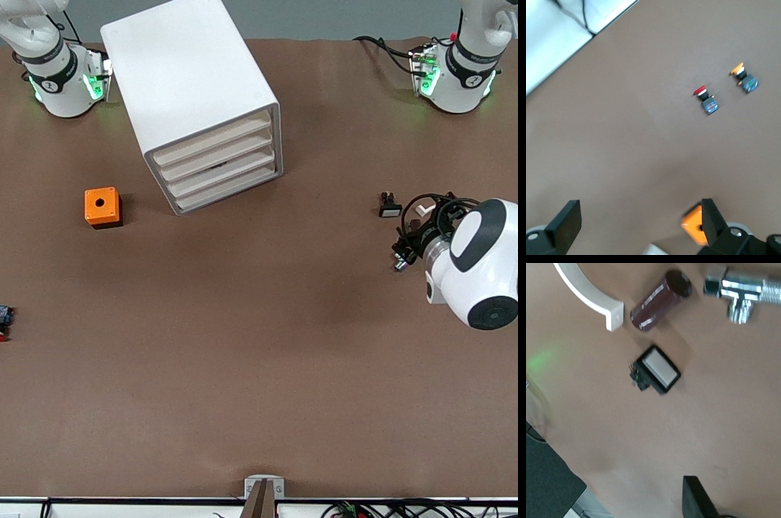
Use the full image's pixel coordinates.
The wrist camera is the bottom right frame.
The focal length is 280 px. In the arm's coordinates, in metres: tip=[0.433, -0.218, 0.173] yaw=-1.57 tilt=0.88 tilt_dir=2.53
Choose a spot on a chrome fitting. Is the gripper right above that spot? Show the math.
Chrome fitting: pixel (744, 289)
Going straight down, the gripper lands at: (711, 340)
Gap right in the image ≈ 0.019 m
Gap up in the image ≈ 0.065 m
Image right, in the arm's axes = (cos(yaw), sin(yaw)) = (cos(-1.57), sin(-1.57)) = (0.001, -1.000)
Image up, in the arm's axes = (-sin(yaw), cos(yaw)) = (1.000, 0.001)
Move = gap right × image right + gap up × image up = 0.019 × (0.001, -1.000) + 0.065 × (1.000, 0.001) = (0.065, -0.019) m
New position = tip + move = (0.433, -0.218) + (0.065, -0.019) = (0.498, -0.237) m
Distance to move = √(0.065² + (-0.019)²) = 0.068 m
Lined up (within 0.02 m)? 0.068 ≥ 0.02, so no
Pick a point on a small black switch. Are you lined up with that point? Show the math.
Small black switch: pixel (655, 371)
Going straight down, the gripper lands at: (711, 340)
Gap right in the image ≈ -0.045 m
Gap up in the image ≈ -0.045 m
Image right, in the arm's axes = (cos(yaw), sin(yaw)) = (cos(-1.57), sin(-1.57)) = (0.001, -1.000)
Image up, in the arm's axes = (-sin(yaw), cos(yaw)) = (1.000, 0.001)
Move = gap right × image right + gap up × image up = -0.045 × (0.001, -1.000) + (-0.045) × (1.000, 0.001) = (-0.045, 0.045) m
New position = tip + move = (0.433, -0.218) + (-0.045, 0.045) = (0.388, -0.173) m
Distance to move = √((-0.045)² + 0.045²) = 0.064 m
Lined up (within 0.02 m)? 0.064 ≥ 0.02, so no
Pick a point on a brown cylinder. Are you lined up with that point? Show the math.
Brown cylinder: pixel (660, 299)
Going straight down, the gripper lands at: (711, 340)
Gap right in the image ≈ -0.045 m
Gap up in the image ≈ 0.042 m
Image right, in the arm's axes = (cos(yaw), sin(yaw)) = (cos(-1.57), sin(-1.57)) = (0.001, -1.000)
Image up, in the arm's axes = (-sin(yaw), cos(yaw)) = (1.000, 0.001)
Move = gap right × image right + gap up × image up = -0.045 × (0.001, -1.000) + 0.042 × (1.000, 0.001) = (0.042, 0.045) m
New position = tip + move = (0.433, -0.218) + (0.042, 0.045) = (0.475, -0.173) m
Distance to move = √(0.042² + 0.045²) = 0.062 m
Lined up (within 0.02 m)? 0.062 ≥ 0.02, so no
